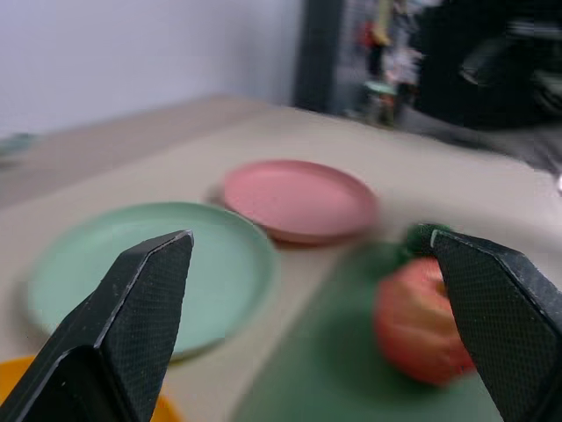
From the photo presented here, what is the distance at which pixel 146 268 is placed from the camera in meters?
0.071

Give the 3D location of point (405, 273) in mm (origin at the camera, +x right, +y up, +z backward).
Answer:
(82, -41, -230)

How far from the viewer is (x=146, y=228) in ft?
1.152

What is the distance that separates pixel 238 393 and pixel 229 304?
7.4 cm

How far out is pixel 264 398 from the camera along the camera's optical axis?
0.708ft

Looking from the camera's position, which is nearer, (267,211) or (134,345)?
(134,345)

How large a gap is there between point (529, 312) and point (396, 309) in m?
0.162

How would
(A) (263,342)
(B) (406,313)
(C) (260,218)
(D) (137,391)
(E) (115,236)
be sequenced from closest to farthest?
(D) (137,391) < (B) (406,313) < (A) (263,342) < (E) (115,236) < (C) (260,218)

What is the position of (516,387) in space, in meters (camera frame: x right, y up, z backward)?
(0.046, -0.034, -0.067)

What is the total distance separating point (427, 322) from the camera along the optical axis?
0.202 meters

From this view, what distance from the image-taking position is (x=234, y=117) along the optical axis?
79.2 cm

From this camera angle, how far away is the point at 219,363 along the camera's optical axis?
235 millimetres

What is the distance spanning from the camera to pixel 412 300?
0.693 feet

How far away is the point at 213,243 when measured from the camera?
0.345 m

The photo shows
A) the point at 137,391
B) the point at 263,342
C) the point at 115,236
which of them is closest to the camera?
the point at 137,391

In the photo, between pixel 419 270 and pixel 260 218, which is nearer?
pixel 419 270

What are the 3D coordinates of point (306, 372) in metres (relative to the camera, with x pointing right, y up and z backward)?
(0.017, -0.108, -0.233)

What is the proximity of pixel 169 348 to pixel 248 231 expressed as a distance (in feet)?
0.863

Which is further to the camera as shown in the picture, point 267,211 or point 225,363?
point 267,211

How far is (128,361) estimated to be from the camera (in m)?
0.062

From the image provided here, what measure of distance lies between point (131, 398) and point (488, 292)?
0.076m

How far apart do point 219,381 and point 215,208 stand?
0.185 metres
